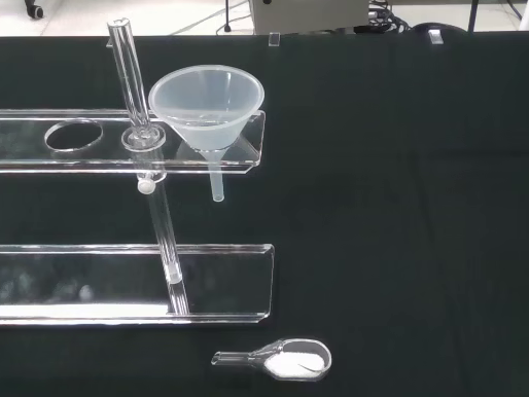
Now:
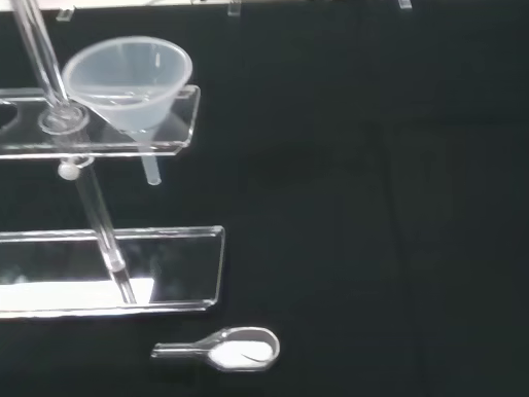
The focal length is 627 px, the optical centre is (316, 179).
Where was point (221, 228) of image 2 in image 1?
[271, 246]
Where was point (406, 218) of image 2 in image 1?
[445, 242]
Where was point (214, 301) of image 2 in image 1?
[267, 314]
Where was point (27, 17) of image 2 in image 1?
[120, 44]
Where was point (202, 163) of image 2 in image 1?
[249, 184]
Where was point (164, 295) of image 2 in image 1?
[219, 307]
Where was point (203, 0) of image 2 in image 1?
[228, 31]
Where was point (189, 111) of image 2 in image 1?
[257, 134]
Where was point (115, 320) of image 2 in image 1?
[175, 329]
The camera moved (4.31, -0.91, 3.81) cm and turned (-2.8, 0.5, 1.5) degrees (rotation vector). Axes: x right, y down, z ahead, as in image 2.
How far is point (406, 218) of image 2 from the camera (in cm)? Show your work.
Match in image 1: (445, 242)
Lens distortion: small
With the camera's turn undone = (445, 242) rotated by (2.8, -0.5, -1.5) degrees = (440, 208)
Parallax in x = 440 - 406 = 34 px
Pixels from centre = 440 - 316 = 124 px
Depth = (focal length · move right - pixels from centre · move ahead) / parallax = (627 · 4.31 - 124 · 3.81) / 34 = (2702.37 - 472.44) / 34 = 2229.93 / 34 = 65.6 cm
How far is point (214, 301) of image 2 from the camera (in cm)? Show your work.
Match in image 1: (267, 314)
Lens distortion: small
With the camera's turn undone = (267, 314) rotated by (2.8, -0.5, -1.5) degrees = (265, 284)
Parallax in x = 265 - 214 = 51 px
Pixels from centre = 265 - 316 = -51 px
Depth = (focal length · move right - pixels from centre · move ahead) / parallax = (627 · 4.31 - (-51) · 3.81) / 51 = (2702.37 - (-194.31)) / 51 = 2896.68 / 51 = 56.8 cm
